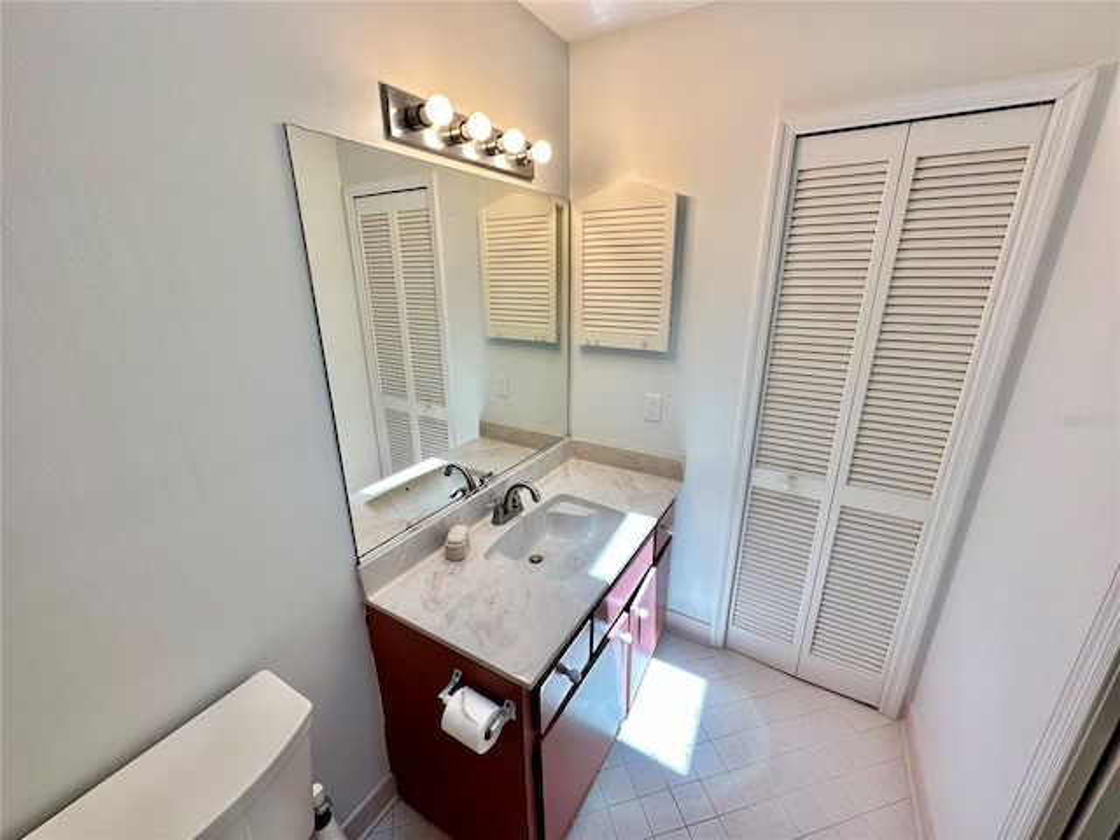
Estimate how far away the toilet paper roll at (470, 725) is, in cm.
98.8
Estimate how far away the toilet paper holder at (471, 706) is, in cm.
100.2
